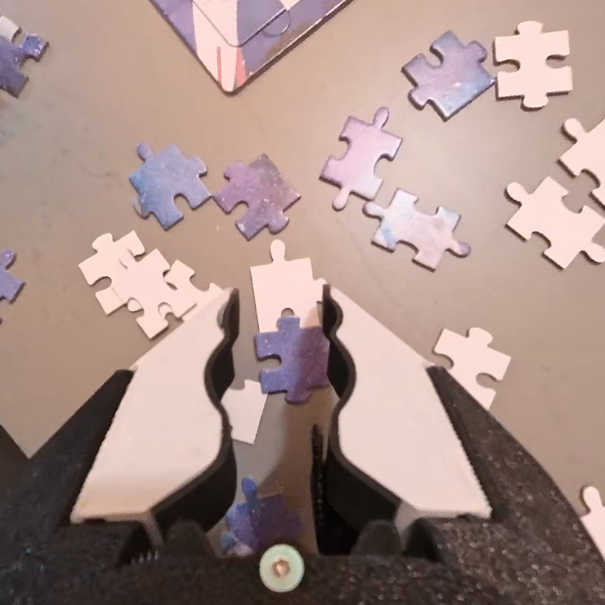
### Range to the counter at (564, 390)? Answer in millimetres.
The z-distance from the camera to the counter at (564, 390) is 164 millimetres.

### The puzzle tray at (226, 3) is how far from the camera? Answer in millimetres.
From where the picture was taken, the puzzle tray at (226, 3) is about 187 millimetres away.

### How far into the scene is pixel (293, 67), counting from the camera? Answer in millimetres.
From the lens, pixel (293, 67) is about 184 millimetres away.

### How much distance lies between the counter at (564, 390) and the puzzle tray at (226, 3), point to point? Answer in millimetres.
Straight-line distance, the counter at (564, 390) to the puzzle tray at (226, 3): 234 millimetres.

